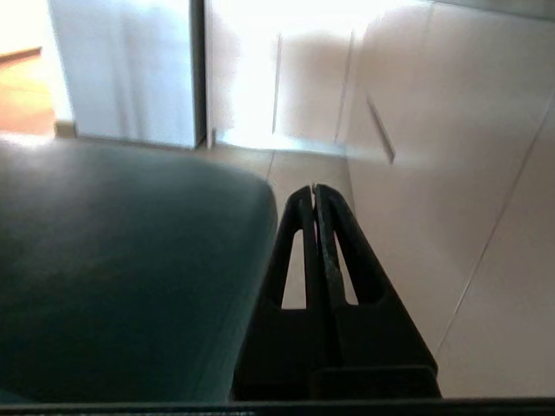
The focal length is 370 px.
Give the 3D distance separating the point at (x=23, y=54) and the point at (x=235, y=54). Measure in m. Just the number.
2.16
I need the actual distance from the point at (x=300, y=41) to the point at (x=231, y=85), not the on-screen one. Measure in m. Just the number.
0.40
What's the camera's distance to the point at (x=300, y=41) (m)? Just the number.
1.69
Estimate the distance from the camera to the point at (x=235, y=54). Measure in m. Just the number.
1.76
